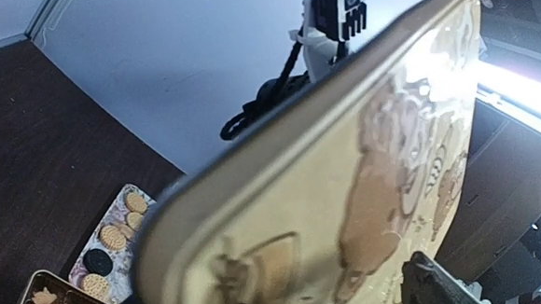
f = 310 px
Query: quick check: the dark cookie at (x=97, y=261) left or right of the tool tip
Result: Looks like left.
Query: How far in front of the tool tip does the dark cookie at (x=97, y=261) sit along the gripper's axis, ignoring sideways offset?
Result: Roughly 0.173 m.
